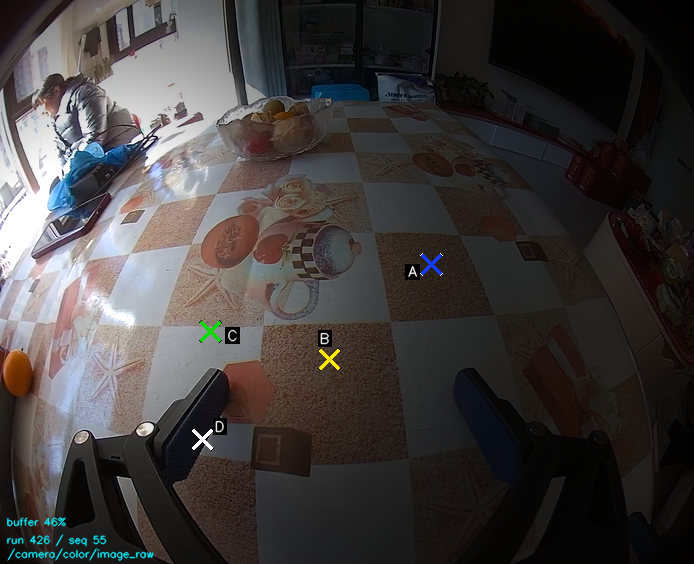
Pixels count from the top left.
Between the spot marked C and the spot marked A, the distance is 131 mm.
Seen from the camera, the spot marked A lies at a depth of 153 mm.
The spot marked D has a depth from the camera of 78 mm.
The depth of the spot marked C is 127 mm.
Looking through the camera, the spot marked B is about 119 mm away.
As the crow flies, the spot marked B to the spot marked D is 66 mm.
